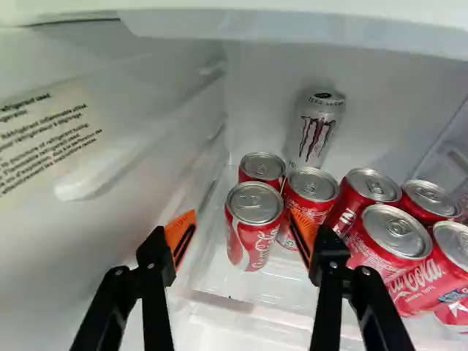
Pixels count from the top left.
Adding atmospheric haze in post, where far objects fade toward gray, which of the red drink can at pixel (x=254, y=204) or the silver can at pixel (x=320, y=109) would keep more of its original color? The red drink can.
If the camera's view of one object were obstructed by the other after lining them up, which would be getting obstructed, the red drink can at pixel (x=254, y=204) or the silver can at pixel (x=320, y=109)? The silver can.
To tow the fridge at pixel (x=137, y=102) further from the centre of the photo, which side of it should the rope be tied to, right or left? Left.
Would the centre of the photo get closer to the silver can at pixel (x=320, y=109) if the silver can at pixel (x=320, y=109) were nudged slightly rightward? No.
